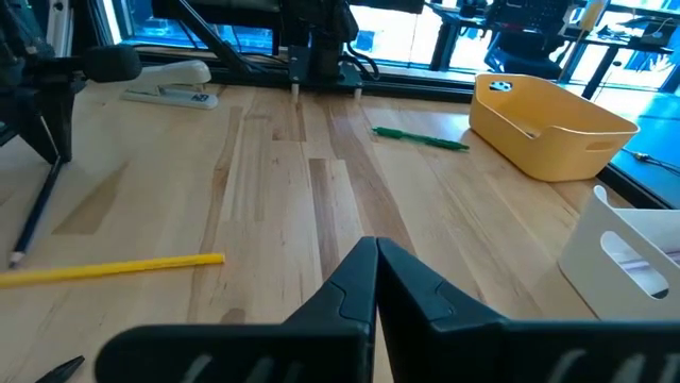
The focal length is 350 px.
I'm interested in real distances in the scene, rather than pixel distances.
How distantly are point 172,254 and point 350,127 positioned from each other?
304 mm

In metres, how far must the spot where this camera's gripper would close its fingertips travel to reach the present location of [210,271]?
0.195

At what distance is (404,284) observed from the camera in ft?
0.239

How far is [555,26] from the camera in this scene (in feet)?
6.957

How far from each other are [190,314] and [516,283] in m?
0.263

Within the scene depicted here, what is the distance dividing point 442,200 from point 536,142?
0.502 feet

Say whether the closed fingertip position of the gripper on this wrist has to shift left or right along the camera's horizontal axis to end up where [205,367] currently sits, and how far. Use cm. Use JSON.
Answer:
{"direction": "left", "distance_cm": 2.5}

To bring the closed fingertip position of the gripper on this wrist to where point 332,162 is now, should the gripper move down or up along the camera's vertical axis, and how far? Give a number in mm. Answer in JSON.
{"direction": "up", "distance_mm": 54}

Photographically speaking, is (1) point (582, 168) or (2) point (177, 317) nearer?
(2) point (177, 317)

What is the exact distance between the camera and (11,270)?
0.239m

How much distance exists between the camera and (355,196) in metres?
0.366

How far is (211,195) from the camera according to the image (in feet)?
1.096

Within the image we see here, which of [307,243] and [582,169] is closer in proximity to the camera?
[307,243]

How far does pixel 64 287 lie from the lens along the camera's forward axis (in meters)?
0.234

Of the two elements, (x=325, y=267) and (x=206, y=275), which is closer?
(x=206, y=275)

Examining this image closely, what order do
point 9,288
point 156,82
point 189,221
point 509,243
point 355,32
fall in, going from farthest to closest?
point 355,32 → point 156,82 → point 509,243 → point 189,221 → point 9,288

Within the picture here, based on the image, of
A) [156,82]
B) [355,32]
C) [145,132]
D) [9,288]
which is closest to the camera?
[9,288]

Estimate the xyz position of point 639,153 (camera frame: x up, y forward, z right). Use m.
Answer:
(0.314, 2.780, 2.392)

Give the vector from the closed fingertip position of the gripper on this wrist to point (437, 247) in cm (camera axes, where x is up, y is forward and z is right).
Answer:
(-3.3, 21.2, 7.4)

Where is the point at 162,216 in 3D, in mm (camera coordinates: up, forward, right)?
(-21, 302, -163)

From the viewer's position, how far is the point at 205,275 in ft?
0.851

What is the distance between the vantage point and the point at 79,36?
1.587ft

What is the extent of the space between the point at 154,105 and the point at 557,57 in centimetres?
328.5

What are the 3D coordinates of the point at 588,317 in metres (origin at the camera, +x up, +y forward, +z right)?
(-0.102, 0.277, 0.197)

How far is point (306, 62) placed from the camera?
618mm

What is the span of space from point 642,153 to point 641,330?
366.9cm

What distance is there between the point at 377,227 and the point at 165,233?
0.615 ft
